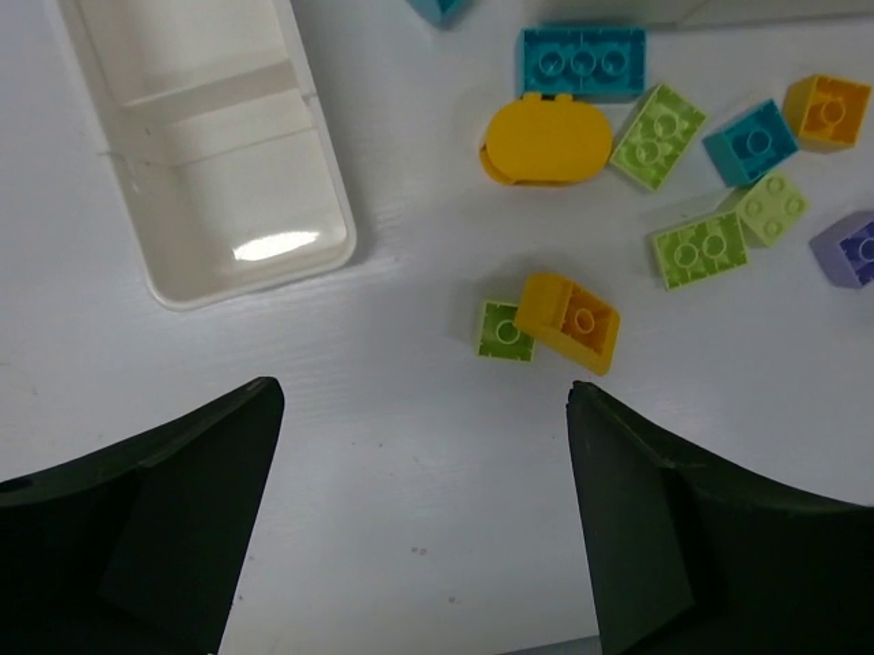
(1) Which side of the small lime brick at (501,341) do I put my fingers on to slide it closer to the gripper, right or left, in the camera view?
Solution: right
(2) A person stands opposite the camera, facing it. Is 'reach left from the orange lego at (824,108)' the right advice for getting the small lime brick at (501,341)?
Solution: no
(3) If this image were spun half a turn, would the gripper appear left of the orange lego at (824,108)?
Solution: no
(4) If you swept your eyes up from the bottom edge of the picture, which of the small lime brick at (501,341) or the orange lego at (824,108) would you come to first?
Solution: the small lime brick
